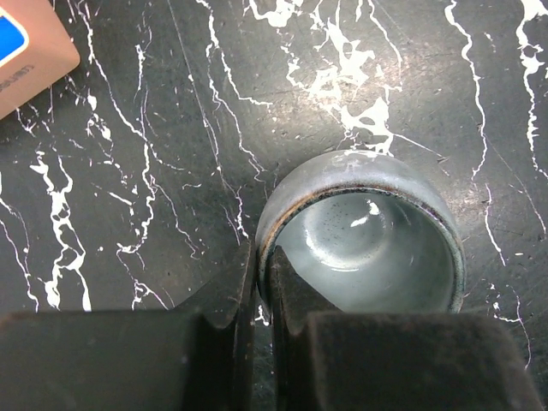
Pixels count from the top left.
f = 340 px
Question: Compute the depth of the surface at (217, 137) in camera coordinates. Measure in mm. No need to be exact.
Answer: ~216 mm.

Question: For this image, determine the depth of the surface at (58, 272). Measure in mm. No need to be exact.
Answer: ~249 mm.

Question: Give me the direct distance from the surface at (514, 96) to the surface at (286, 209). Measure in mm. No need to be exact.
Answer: ~164 mm.

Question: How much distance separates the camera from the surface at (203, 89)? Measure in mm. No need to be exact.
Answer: ~211 mm.

